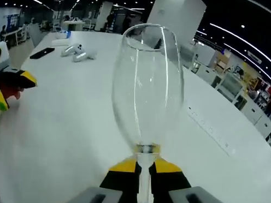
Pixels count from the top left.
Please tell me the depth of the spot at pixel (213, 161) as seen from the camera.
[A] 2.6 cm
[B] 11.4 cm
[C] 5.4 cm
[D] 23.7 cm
[D]
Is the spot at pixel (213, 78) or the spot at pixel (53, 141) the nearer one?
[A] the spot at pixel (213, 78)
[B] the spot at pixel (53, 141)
[B]
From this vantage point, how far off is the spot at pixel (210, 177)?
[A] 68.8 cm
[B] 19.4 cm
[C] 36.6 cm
[B]
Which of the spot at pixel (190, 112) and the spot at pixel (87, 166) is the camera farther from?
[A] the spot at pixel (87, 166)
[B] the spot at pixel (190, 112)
[B]
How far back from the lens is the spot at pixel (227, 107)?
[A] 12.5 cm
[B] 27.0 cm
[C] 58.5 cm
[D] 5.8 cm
[C]
